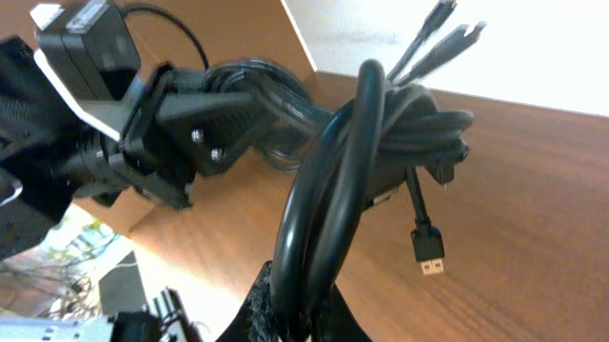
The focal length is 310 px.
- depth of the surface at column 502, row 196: 482mm
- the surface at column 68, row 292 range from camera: 2319mm
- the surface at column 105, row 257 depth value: 2454mm
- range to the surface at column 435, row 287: 435mm
